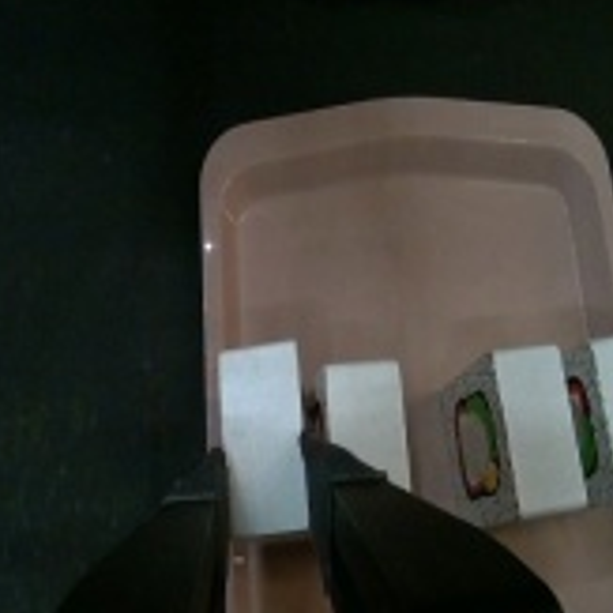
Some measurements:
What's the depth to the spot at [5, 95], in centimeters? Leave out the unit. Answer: 21.1
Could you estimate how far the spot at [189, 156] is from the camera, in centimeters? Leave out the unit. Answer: 21.3
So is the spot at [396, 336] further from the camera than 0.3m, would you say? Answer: Nope.
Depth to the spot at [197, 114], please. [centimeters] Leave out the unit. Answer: 21.6
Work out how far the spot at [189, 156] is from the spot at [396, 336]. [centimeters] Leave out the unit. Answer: 8.7
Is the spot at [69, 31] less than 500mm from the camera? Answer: Yep.
